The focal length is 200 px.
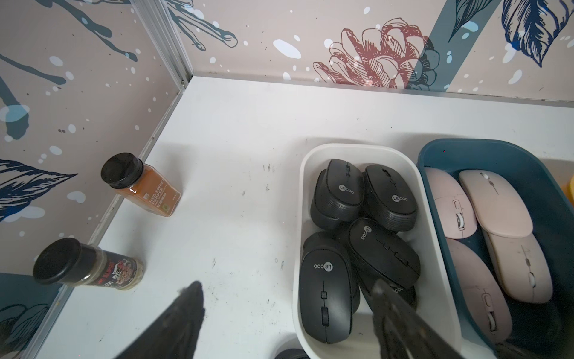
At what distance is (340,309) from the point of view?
0.213m

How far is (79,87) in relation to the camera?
0.318 metres

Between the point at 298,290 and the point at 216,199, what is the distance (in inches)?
7.62

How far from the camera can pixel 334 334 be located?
0.208 m

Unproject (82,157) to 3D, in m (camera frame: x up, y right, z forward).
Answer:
(0.028, -0.338, 0.335)

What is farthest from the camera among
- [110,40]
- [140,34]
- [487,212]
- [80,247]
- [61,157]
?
[140,34]

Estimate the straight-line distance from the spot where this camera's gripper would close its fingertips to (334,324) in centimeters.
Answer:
15.9

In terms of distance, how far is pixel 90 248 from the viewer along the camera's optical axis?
0.219 metres

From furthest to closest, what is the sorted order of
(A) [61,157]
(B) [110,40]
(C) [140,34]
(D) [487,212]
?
1. (C) [140,34]
2. (B) [110,40]
3. (A) [61,157]
4. (D) [487,212]

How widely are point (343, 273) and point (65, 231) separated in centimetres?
43.2

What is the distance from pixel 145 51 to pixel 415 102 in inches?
22.79

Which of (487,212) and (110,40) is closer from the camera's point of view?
(487,212)

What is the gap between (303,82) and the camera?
49.2 cm

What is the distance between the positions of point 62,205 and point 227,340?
0.323 m

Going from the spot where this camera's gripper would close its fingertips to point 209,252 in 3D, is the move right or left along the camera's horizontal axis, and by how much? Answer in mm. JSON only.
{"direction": "left", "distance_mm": 112}

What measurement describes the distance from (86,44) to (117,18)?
81mm

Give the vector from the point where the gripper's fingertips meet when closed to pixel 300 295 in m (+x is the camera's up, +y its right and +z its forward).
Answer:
(-0.075, 0.016, 0.130)

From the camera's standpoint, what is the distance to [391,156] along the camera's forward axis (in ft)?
0.967

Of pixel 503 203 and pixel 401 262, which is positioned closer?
pixel 401 262

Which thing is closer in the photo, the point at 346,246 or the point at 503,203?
the point at 346,246

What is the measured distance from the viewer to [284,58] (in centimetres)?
46.8

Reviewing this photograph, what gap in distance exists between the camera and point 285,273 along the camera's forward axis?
0.922ft

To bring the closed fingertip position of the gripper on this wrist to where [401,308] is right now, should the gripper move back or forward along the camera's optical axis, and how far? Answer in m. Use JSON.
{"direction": "back", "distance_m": 0.021}

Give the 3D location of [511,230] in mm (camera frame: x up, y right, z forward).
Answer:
(-66, 289, 257)

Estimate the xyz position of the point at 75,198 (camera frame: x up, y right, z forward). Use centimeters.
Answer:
(-3.6, -34.7, 33.2)

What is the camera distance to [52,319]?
0.273 meters

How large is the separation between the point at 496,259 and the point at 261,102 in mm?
450
